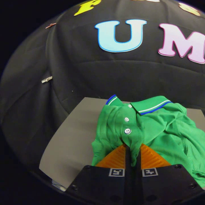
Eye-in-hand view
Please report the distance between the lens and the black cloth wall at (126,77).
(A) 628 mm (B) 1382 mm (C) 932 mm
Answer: A
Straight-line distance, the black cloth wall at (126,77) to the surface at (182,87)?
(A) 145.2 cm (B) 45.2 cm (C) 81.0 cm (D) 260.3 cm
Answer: B
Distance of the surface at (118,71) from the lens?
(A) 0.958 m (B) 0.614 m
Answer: B
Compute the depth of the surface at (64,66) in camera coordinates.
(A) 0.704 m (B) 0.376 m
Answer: A
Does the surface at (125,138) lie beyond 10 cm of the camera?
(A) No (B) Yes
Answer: B
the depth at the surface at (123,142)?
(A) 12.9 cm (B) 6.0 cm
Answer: A
